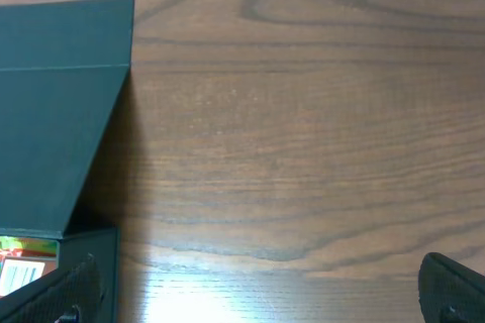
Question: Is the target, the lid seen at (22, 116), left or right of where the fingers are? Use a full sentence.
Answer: For alignment with the lid seen at (22, 116), the direction of travel is left.

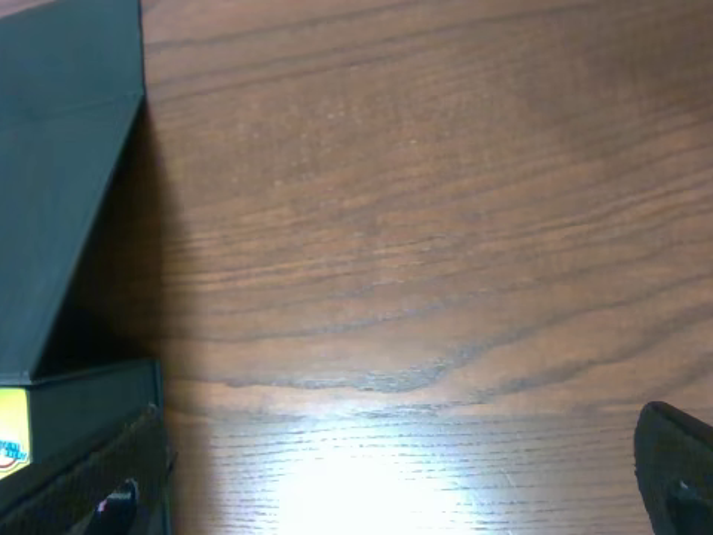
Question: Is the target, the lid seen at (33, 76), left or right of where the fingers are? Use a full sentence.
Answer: For alignment with the lid seen at (33, 76), the direction of travel is left.

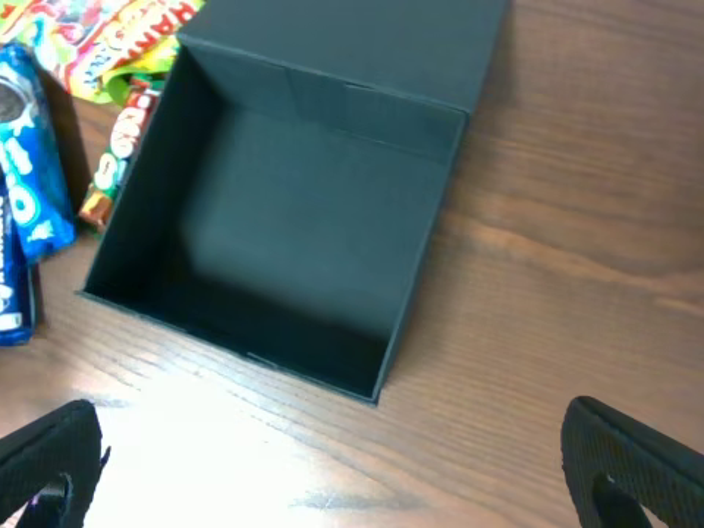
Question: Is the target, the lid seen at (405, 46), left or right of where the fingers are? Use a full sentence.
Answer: For alignment with the lid seen at (405, 46), the direction of travel is right.

